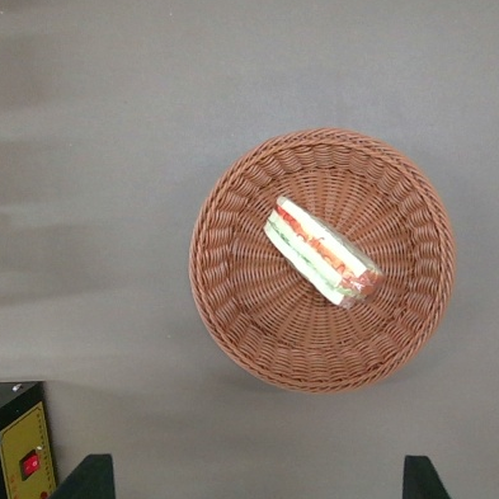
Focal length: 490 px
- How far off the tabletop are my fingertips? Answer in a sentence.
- I'd estimate 449 mm.
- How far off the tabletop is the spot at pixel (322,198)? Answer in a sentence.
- It's 16 mm up.
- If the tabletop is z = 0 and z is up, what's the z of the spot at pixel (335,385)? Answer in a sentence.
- Its height is 54 mm.
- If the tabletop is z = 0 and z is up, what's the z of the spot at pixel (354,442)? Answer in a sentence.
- Its height is 0 mm.
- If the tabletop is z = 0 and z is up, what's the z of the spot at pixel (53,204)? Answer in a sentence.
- Its height is 0 mm.
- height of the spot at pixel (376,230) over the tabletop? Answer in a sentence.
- Its height is 16 mm.
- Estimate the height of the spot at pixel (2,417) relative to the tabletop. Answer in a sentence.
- Its height is 93 mm.
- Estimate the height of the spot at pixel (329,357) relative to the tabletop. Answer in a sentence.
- It's 21 mm up.
